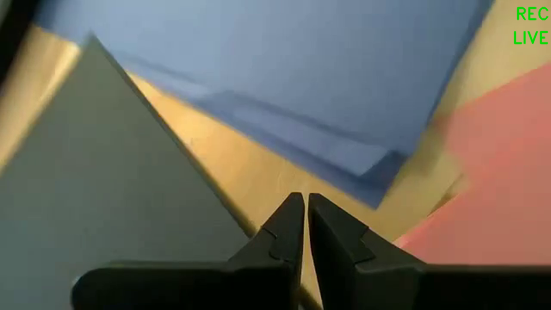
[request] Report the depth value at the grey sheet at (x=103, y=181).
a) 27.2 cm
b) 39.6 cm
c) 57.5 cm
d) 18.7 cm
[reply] d
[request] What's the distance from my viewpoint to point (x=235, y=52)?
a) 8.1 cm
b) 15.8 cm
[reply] b
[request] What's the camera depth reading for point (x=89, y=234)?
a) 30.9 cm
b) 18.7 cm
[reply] b
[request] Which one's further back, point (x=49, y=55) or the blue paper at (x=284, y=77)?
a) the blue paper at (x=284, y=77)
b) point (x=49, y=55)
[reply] b
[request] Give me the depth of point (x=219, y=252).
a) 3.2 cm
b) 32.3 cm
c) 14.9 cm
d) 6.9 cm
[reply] c
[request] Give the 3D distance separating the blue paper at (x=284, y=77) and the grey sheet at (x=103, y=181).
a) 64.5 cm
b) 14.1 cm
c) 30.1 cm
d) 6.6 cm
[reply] b
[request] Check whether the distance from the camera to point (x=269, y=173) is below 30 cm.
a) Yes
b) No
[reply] a
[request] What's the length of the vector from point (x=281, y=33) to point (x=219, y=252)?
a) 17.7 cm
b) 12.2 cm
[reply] b
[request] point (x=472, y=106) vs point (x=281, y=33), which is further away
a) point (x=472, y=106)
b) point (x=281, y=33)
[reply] b
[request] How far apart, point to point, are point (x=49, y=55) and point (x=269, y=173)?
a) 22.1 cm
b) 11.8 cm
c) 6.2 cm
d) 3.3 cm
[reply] a
